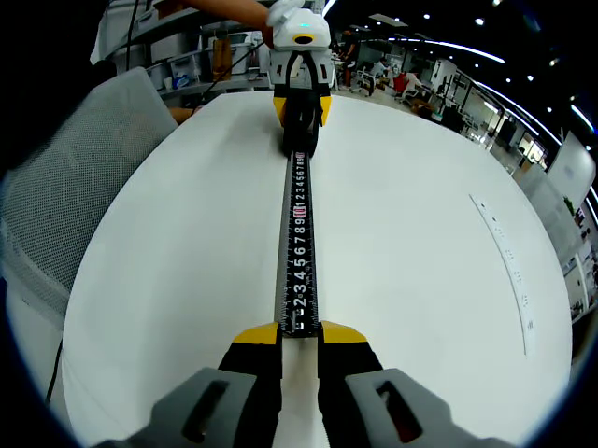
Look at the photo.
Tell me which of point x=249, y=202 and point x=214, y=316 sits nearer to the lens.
point x=214, y=316

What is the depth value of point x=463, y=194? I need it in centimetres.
25.6

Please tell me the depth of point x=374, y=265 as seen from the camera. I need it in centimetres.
16.1

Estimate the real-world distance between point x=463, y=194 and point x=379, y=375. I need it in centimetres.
34.3

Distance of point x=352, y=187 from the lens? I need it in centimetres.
22.2

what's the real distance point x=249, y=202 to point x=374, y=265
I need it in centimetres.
13.4

